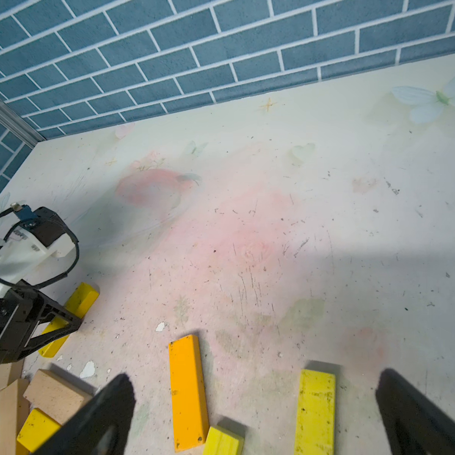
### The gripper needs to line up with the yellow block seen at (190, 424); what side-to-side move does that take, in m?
0.053 left

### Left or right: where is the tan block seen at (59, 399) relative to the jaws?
left

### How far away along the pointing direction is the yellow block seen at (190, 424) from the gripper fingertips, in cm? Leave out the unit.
7.3

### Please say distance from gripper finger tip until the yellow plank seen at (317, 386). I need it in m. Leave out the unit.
0.150

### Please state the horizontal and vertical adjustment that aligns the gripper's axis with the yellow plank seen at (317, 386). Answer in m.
0.057 right, then 0.115 down

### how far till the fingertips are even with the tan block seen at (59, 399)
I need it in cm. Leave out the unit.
11.5

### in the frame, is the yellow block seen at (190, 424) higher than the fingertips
no

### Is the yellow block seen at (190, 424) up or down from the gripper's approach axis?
down

